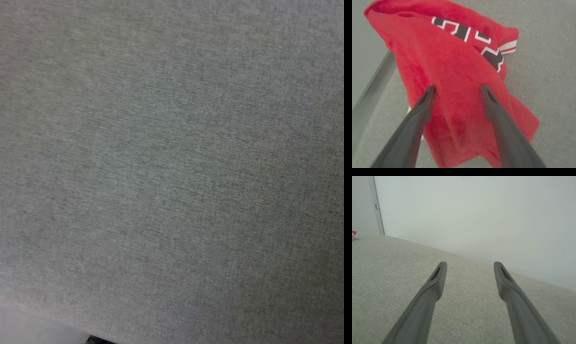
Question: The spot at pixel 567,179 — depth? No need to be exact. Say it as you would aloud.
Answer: Twelve inches.

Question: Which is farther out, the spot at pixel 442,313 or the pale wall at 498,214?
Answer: The pale wall at 498,214.

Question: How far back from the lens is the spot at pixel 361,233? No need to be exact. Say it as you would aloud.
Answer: Twenty-nine inches.

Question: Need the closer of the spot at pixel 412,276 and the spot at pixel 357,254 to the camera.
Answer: The spot at pixel 412,276.

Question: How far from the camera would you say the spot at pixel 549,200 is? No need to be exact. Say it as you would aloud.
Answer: Thirteen inches.

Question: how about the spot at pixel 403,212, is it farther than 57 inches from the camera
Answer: Nope.

